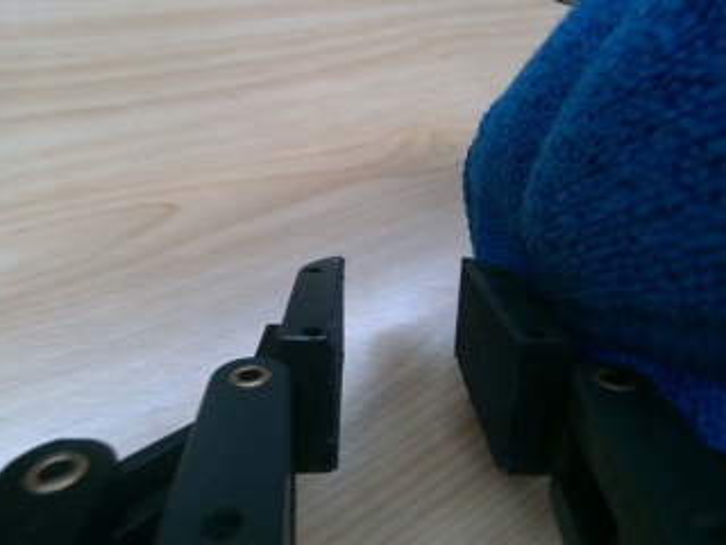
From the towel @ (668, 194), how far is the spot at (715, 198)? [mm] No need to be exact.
7 millimetres
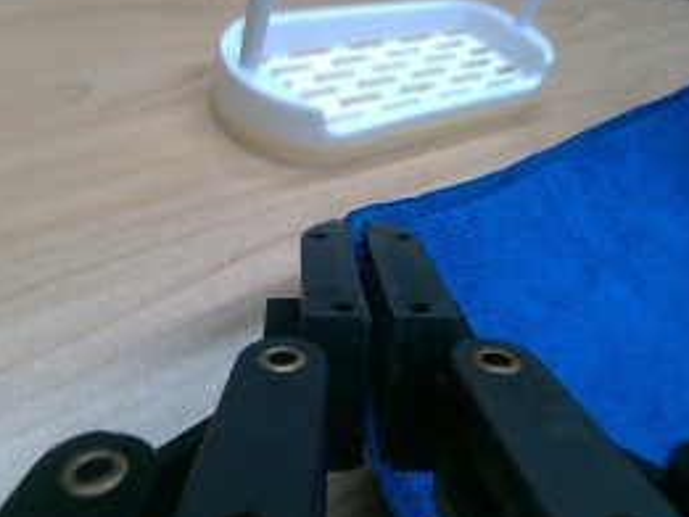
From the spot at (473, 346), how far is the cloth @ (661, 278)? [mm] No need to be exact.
174 millimetres
